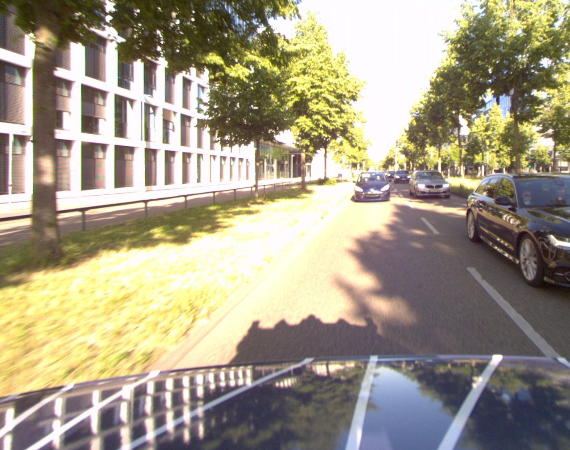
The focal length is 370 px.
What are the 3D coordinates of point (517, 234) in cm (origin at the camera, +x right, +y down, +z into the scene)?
(334, 19, 471)

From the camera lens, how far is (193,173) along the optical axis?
37.3m

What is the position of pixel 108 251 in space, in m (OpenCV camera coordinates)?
(-3.34, 0.45, 8.55)

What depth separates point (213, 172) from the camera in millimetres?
42500

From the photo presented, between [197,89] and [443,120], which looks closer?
[443,120]

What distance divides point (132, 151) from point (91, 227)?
17162 millimetres

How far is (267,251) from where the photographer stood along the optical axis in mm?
7627

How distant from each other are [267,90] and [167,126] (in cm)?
2003

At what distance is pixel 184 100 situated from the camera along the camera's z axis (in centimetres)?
3515

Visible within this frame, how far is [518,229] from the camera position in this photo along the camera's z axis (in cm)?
473

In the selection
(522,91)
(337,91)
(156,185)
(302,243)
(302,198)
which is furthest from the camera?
(156,185)

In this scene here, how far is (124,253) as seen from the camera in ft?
27.1

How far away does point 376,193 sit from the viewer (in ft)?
53.6

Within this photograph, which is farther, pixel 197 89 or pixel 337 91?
pixel 197 89

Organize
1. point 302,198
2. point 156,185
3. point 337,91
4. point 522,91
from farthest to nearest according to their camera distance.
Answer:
1. point 156,185
2. point 337,91
3. point 302,198
4. point 522,91

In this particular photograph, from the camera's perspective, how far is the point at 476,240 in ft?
21.9

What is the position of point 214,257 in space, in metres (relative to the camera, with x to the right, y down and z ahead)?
(-1.18, 0.57, 7.43)

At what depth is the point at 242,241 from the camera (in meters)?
8.92

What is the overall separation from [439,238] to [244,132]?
9.53 m

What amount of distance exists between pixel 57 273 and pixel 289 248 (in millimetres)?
3693

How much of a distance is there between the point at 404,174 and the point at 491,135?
2232 centimetres

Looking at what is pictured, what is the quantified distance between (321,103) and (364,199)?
9161mm

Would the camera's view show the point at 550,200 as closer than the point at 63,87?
Yes
